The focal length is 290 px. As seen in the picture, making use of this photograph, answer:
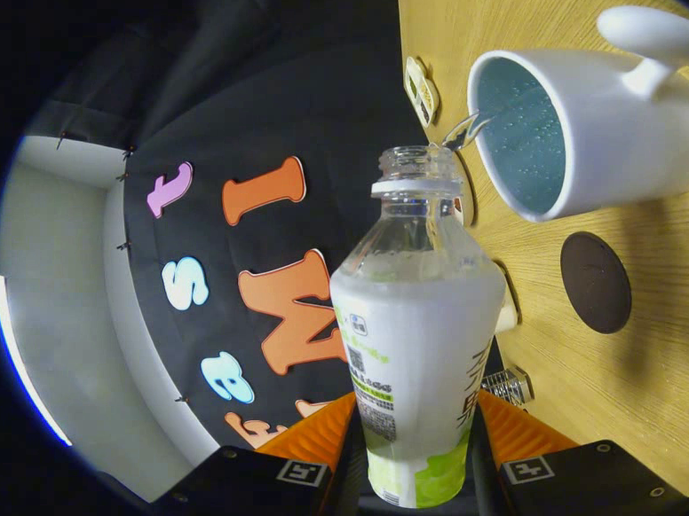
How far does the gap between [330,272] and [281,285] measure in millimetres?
144

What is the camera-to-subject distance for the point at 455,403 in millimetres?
87

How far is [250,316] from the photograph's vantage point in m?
0.807

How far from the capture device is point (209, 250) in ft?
2.814

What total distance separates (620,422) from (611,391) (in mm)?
43

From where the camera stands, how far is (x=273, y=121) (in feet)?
2.676

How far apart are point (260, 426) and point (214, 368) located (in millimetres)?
285

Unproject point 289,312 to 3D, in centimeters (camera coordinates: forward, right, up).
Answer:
(75.7, -15.0, -16.3)

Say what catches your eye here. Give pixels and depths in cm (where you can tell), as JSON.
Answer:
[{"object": "dark round coaster", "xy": [597, 281], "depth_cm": 16.3}, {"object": "bottle", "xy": [416, 355], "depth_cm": 7.9}, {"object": "white cup", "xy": [613, 141]}]

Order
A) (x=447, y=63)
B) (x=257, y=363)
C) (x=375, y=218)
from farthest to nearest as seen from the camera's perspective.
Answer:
(x=257, y=363)
(x=375, y=218)
(x=447, y=63)

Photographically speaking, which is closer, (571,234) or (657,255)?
(657,255)

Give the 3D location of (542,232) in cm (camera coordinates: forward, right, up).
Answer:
(24.2, 19.6, 3.2)

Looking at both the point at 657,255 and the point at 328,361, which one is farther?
the point at 328,361

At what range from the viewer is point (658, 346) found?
0.095 m

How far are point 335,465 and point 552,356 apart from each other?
332 mm

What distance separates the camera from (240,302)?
0.817 metres

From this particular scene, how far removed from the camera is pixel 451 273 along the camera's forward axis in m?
0.079

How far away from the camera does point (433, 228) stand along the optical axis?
88 millimetres
